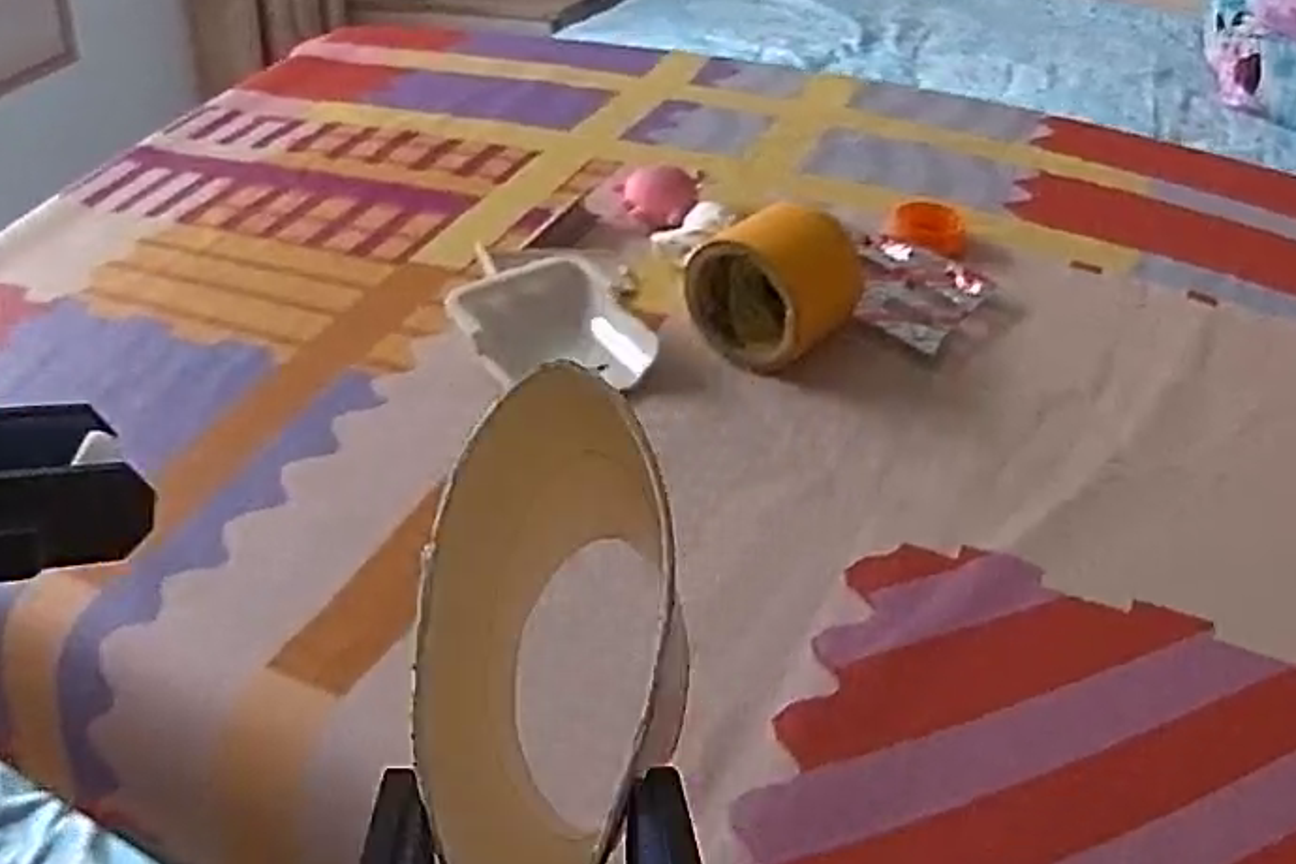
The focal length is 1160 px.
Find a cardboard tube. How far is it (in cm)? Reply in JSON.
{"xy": [776, 282], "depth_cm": 33.7}
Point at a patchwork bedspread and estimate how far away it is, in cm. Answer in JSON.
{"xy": [1257, 673], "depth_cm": 25.7}
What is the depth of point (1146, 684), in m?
0.258
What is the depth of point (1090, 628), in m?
0.274
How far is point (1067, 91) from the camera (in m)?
1.310
